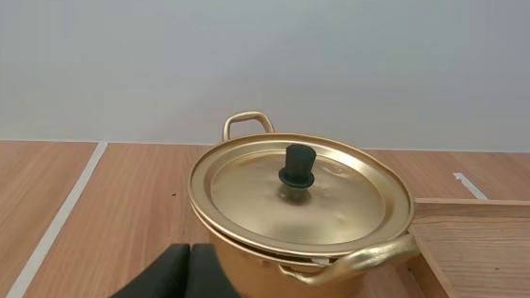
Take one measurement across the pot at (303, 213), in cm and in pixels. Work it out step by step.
True size ≈ 18.7 cm
Edges: (244, 112), (353, 291)
Apparent size = √((353 - 244)² + (291 - 112)²) = 210 px
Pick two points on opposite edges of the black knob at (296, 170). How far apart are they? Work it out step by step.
True size ≈ 3.2 cm
Edges: (295, 187), (299, 144)
Apparent size = √((299 - 295)² + (187 - 144)²) = 43 px
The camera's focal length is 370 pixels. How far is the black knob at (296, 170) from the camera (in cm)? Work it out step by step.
Depth = focal length × true size / apparent size = 370 × 3.2 / 43 = 27.5 cm
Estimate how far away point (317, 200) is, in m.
0.27
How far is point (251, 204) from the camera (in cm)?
26.3
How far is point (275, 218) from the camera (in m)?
0.25
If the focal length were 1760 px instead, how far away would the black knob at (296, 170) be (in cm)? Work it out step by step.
Depth = focal length × true size / apparent size = 1760 × 3.2 / 43 = 131.0 cm
